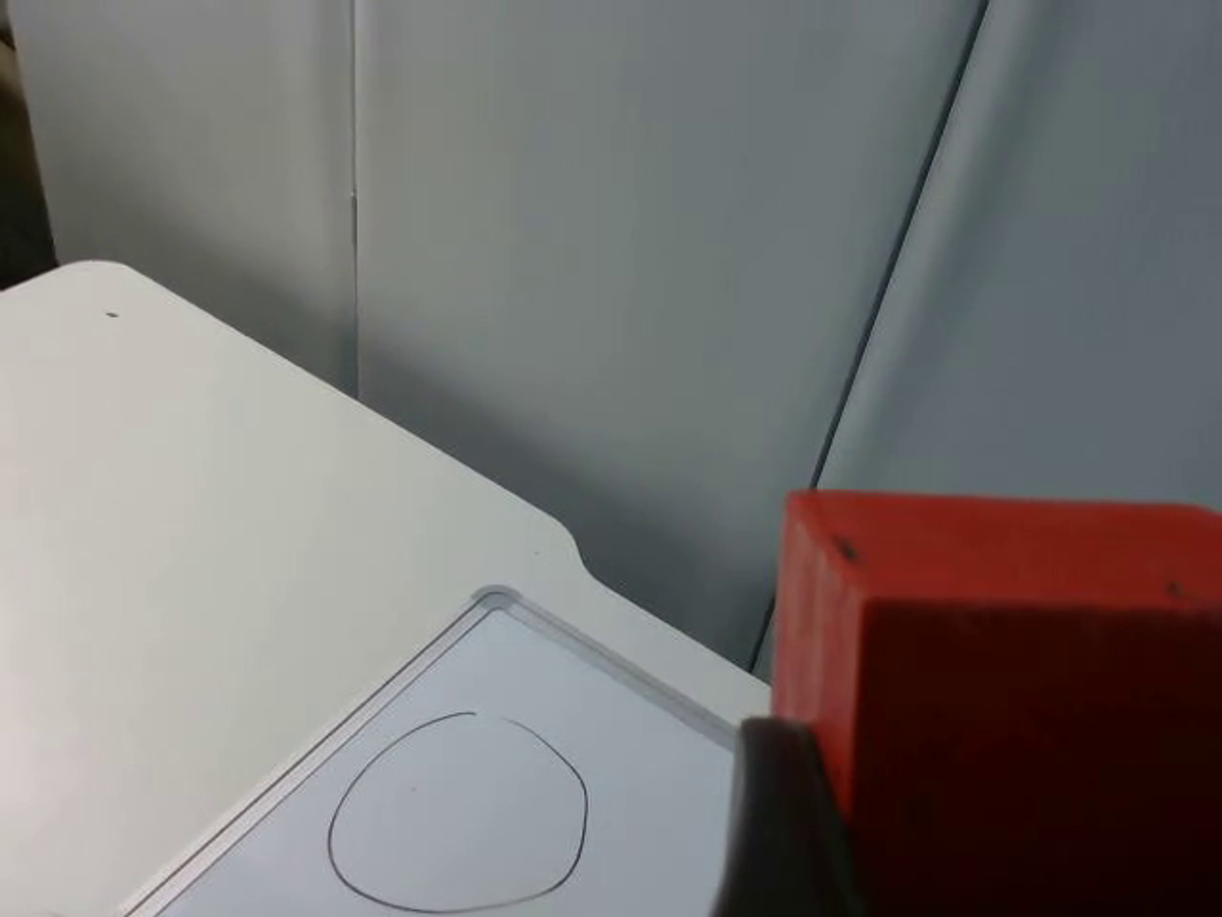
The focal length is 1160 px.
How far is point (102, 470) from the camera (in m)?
0.788
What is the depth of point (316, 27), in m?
0.777
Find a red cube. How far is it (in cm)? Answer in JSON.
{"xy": [1003, 698], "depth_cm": 9.6}
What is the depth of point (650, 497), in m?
0.819
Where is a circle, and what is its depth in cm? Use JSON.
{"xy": [455, 816], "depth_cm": 62.3}
